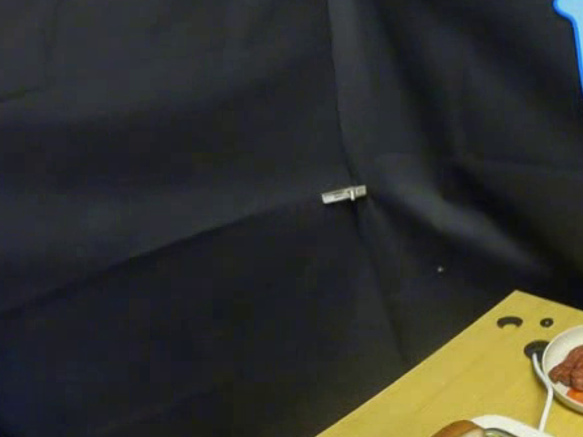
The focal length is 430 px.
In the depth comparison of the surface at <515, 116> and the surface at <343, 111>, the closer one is the surface at <515, 116>.
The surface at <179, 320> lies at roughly 0.787 m from the camera.
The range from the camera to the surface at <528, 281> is 0.729 m.
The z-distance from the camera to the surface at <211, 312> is 0.814 m.
